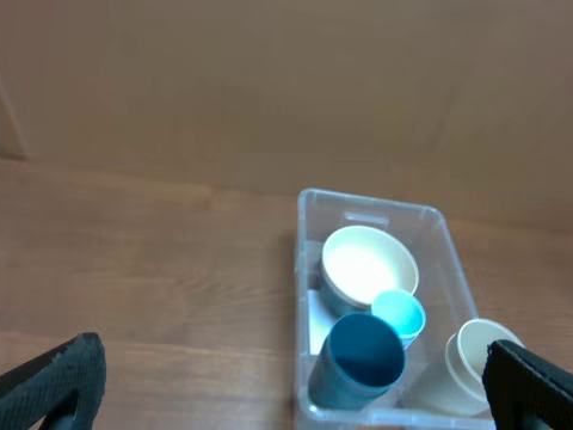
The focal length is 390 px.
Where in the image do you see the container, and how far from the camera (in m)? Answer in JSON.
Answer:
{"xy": [303, 275], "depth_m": 0.574}

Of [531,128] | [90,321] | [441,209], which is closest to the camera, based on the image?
[90,321]

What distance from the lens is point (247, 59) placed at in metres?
0.654

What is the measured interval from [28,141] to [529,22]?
931 mm

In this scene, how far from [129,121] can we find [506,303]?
829 mm

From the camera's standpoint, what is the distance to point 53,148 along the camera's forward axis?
31.02 inches

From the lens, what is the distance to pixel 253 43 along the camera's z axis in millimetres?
634

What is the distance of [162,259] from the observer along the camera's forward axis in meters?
0.705

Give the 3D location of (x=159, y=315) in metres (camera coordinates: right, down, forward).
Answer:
(-0.204, 0.163, 0.630)

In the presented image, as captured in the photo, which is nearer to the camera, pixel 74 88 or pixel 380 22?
pixel 380 22

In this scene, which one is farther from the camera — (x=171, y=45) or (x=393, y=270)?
(x=393, y=270)

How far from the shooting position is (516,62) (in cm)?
65.5

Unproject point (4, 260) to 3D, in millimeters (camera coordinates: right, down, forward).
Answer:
(-466, 76, 650)

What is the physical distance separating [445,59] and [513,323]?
518 millimetres

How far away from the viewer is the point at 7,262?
649mm

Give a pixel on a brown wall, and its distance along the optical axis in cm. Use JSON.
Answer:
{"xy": [297, 83], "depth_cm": 68.4}

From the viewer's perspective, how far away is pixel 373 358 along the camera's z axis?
0.482 m

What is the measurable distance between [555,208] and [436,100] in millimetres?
477

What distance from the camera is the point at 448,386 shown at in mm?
468
